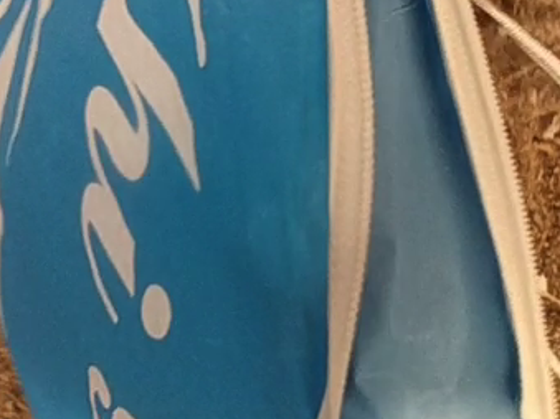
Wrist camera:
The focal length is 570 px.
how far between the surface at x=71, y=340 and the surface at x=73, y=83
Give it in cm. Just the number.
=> 9.2
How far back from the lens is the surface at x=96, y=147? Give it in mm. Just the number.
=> 188
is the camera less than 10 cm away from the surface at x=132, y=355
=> No.
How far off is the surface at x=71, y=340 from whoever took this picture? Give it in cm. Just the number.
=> 18.6
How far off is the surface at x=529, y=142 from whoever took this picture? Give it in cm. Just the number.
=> 18.4
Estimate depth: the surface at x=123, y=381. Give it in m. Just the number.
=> 0.174
